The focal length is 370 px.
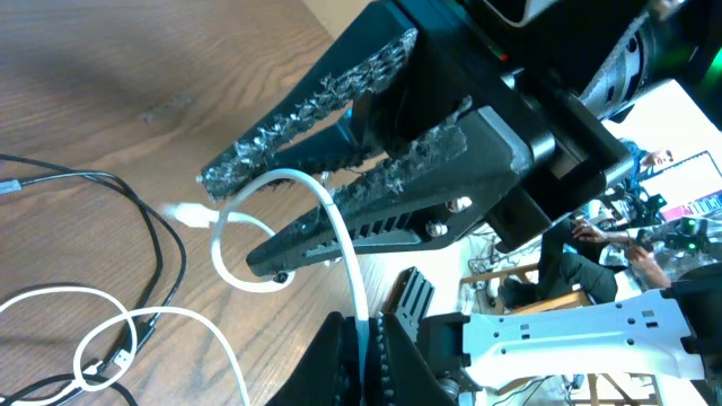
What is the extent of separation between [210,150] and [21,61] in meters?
0.20

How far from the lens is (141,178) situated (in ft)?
1.36

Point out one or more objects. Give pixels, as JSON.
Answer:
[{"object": "white cable", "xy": [340, 227]}]

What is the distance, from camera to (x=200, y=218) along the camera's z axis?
0.44 metres

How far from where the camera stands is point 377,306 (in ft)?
1.89

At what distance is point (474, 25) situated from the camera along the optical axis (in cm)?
11.2

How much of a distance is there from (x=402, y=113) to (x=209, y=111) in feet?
1.51

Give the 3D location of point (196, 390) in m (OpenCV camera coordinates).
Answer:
(-0.165, 0.185, 0.359)

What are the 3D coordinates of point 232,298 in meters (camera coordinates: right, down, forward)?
(-0.152, 0.110, 0.426)

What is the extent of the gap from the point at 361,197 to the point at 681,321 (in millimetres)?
348

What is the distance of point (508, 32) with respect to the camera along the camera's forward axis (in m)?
0.11

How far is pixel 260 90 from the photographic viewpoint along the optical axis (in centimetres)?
61.4

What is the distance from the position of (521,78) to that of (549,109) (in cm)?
1.2

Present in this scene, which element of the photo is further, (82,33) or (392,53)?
(82,33)

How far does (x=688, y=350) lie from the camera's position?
291mm

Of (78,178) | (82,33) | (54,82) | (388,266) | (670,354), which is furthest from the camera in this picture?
(388,266)

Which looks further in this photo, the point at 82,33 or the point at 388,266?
the point at 388,266

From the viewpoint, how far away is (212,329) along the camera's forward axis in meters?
0.39
